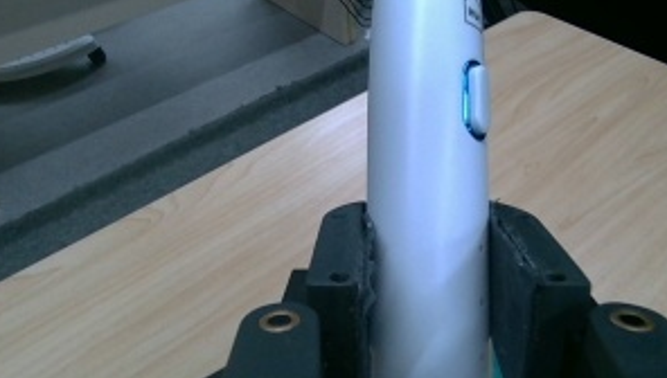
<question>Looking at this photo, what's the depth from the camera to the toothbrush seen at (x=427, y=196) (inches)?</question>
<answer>3.5</answer>
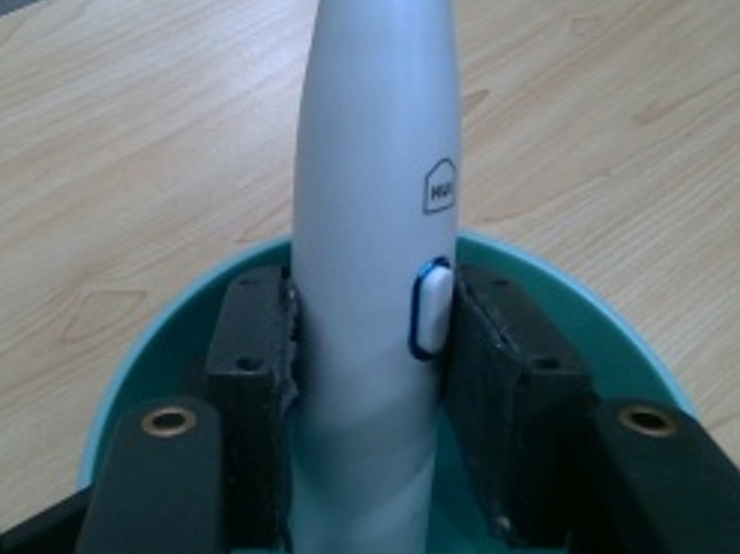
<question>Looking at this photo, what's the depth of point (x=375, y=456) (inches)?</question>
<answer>3.7</answer>
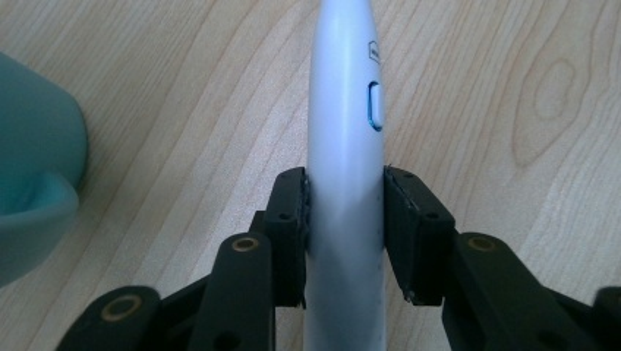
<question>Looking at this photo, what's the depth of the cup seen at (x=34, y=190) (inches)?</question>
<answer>3.7</answer>
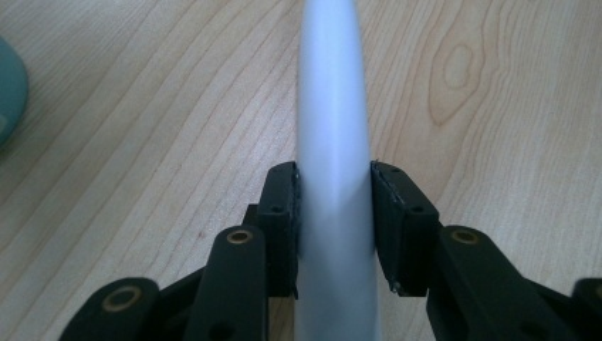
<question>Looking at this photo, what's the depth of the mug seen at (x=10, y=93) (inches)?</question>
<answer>4.3</answer>
